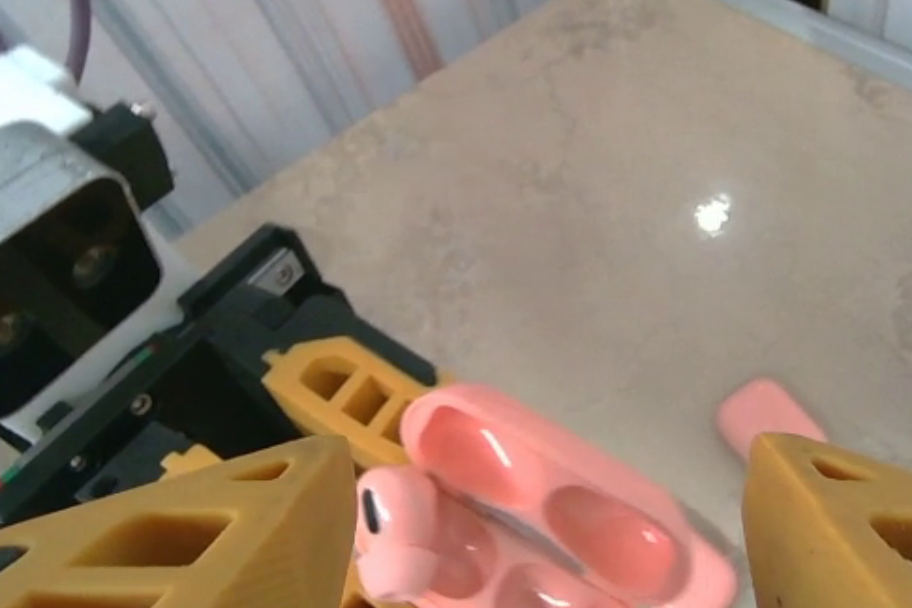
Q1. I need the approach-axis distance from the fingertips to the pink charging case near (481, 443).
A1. Around 3.8 cm to go.

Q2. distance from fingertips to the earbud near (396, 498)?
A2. Roughly 5.1 cm.

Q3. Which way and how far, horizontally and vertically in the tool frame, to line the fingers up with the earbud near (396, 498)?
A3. The alignment correction needed for the earbud near (396, 498) in gripper coordinates is 2.8 cm to the left and 3.5 cm down.

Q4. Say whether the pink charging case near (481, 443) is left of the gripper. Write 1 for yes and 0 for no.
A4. 1

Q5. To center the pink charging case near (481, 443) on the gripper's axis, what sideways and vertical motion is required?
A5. Go 1.4 cm to the left and 3.3 cm down.

